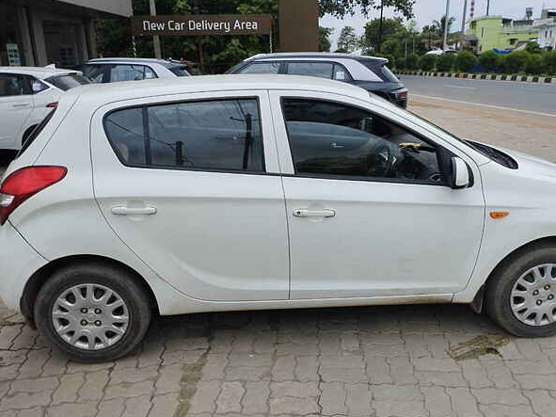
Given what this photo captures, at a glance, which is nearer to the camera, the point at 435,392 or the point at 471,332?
the point at 435,392

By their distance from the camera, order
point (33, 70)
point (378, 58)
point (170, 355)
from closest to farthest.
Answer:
point (170, 355), point (33, 70), point (378, 58)

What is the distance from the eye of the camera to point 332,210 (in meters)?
3.01

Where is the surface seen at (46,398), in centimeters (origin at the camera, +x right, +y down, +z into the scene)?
(-124, 102, 288)

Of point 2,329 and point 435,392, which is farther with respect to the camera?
point 2,329

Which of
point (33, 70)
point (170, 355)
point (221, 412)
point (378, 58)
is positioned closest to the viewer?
point (221, 412)

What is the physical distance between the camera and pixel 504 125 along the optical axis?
39.9 feet

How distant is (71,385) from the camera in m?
2.99

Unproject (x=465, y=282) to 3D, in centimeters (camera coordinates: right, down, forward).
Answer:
(113, 45, 323)

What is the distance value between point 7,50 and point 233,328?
13.4m

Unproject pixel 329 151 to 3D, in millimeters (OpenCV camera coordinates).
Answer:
(303, -336, 3149)

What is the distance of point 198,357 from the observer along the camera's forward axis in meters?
3.25

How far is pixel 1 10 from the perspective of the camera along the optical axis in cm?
1368

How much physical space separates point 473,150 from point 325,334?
4.82 ft

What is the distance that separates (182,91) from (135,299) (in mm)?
1219

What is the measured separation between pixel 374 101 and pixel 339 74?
732cm

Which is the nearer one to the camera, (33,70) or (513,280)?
(513,280)

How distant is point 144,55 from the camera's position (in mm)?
21340

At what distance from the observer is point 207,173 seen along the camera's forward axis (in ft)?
9.90

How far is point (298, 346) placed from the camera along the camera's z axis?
3.33 metres

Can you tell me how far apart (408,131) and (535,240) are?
1007 millimetres

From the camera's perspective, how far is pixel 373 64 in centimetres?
1034

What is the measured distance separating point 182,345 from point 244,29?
51.1ft
